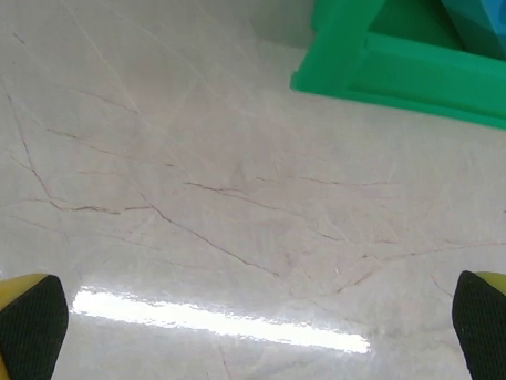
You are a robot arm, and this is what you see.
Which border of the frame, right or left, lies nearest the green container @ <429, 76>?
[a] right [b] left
[a] right
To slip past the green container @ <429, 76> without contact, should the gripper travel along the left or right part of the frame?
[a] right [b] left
[b] left
